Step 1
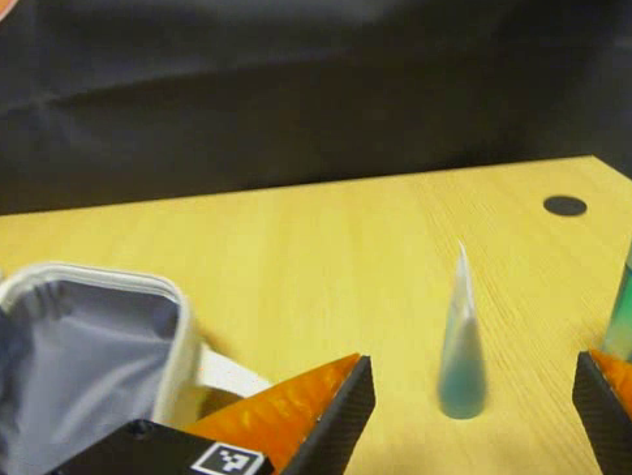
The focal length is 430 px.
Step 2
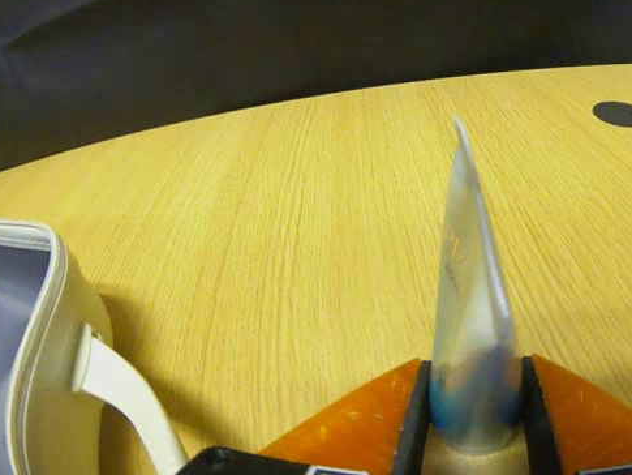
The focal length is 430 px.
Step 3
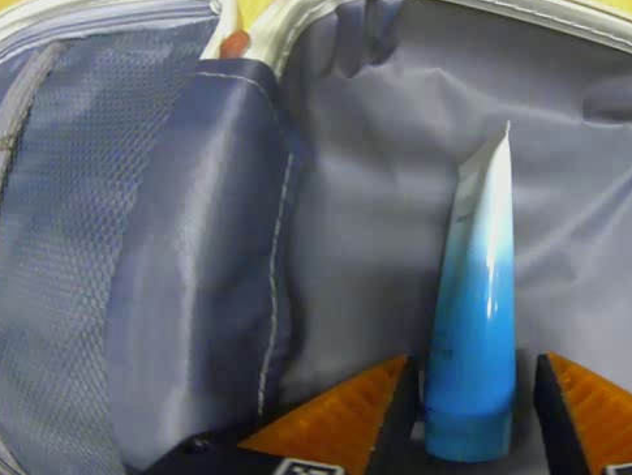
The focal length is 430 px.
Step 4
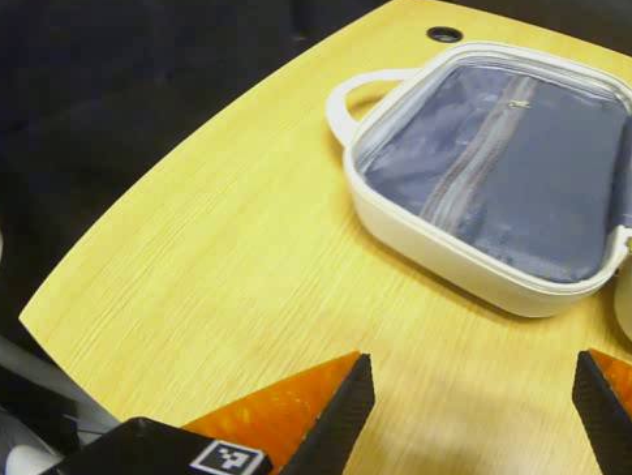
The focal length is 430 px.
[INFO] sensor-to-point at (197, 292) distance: 0.29 m
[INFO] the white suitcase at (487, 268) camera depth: 0.22 m
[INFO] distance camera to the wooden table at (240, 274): 0.30 m
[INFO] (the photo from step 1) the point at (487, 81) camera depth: 0.42 m
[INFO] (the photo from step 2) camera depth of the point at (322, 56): 0.37 m
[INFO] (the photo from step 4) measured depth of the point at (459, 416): 0.22 m
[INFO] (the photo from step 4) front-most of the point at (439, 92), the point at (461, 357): The point at (461, 357)
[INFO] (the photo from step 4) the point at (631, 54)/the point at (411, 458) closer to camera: The point at (411, 458)
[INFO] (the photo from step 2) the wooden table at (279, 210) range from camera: 0.26 m
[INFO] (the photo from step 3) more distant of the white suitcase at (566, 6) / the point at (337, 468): The white suitcase at (566, 6)
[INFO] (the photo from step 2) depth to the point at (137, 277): 0.25 m
